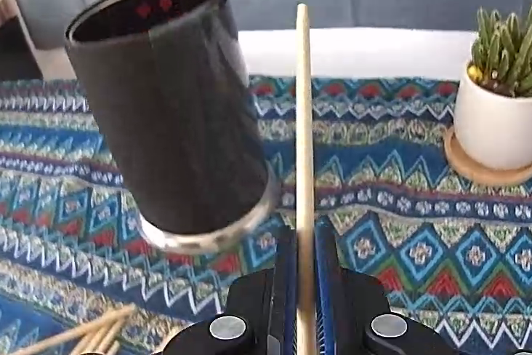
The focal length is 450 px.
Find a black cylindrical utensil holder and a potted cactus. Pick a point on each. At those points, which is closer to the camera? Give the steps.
Black cylindrical utensil holder: at (157, 60), depth ≈ 22.5 cm
Potted cactus: at (504, 109), depth ≈ 27.5 cm
Depths: 22.5 < 27.5
Closer to the camera: black cylindrical utensil holder
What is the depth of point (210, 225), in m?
0.300
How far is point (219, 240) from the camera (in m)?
0.304
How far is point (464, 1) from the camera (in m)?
0.463
